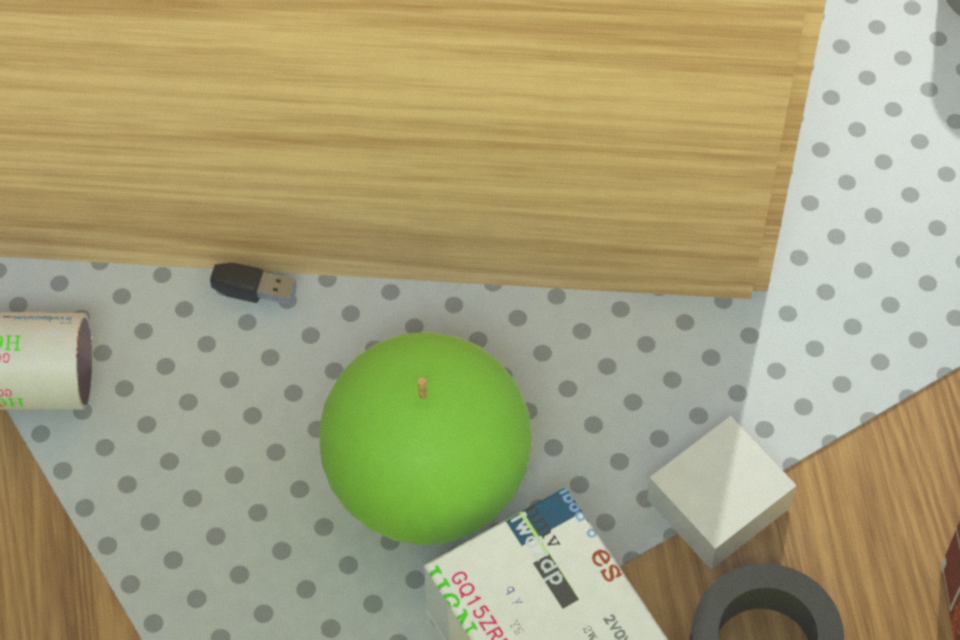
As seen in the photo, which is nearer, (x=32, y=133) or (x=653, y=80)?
(x=653, y=80)

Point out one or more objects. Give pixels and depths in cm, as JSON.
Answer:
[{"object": "block", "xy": [720, 492], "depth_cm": 83.1}]

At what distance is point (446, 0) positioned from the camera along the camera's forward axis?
0.735 metres

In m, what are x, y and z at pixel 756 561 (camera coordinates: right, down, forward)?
(0.092, 0.081, 0.841)

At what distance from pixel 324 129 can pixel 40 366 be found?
0.423 feet

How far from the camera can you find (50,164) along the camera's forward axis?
0.835m

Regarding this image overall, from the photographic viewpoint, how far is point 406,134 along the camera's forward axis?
80.3 centimetres

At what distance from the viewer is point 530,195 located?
2.728 feet

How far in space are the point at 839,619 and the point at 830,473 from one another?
0.063m

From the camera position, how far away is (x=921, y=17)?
94.0 cm

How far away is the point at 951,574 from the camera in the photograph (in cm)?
82.3

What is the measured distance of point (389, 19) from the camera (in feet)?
2.448

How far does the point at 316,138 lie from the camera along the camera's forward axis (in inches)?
31.84

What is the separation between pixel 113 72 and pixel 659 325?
217mm

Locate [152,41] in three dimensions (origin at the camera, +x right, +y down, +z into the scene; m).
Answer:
(-0.100, -0.085, 0.765)

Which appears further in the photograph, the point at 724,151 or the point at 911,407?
the point at 911,407

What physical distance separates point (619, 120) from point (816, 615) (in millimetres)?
172

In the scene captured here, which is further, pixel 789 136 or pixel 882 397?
pixel 882 397
